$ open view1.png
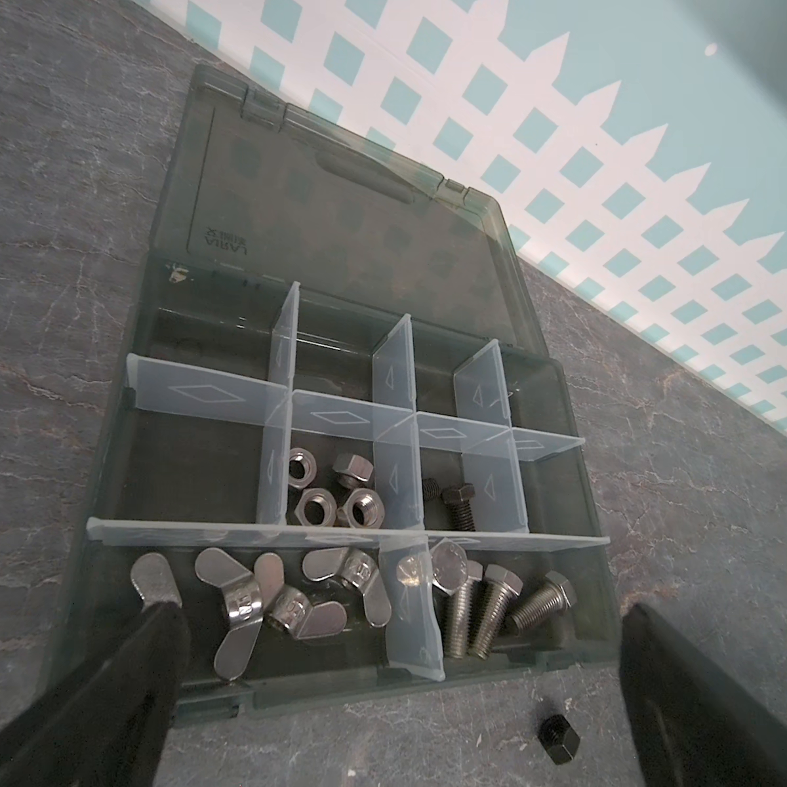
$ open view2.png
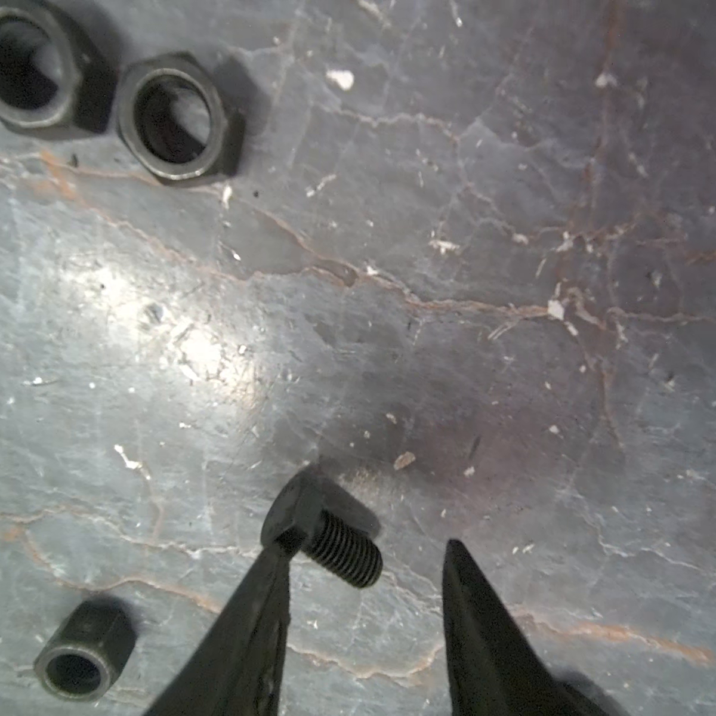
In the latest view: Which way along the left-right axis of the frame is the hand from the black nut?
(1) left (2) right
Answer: (2) right
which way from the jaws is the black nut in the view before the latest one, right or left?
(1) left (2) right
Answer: (2) right
